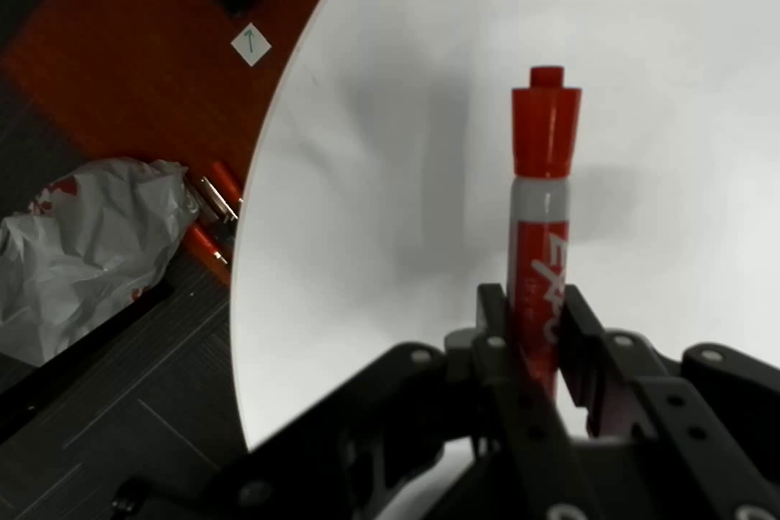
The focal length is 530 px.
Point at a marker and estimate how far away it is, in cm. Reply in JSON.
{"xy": [539, 210], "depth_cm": 14.1}
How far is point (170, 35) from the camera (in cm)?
88.1
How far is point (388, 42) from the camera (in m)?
0.199
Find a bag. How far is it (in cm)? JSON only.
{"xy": [86, 253], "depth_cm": 77.2}
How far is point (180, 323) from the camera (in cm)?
107.1
